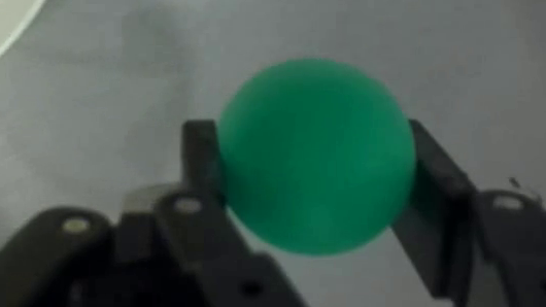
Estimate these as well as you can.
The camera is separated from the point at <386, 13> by 0.36 m.
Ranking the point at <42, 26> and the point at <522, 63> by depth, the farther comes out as the point at <522, 63>.
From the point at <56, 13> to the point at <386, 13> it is 0.15 m.
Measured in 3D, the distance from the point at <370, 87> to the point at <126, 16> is 0.19 m.
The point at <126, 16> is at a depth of 0.32 m.
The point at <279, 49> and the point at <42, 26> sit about 0.11 m from each other.
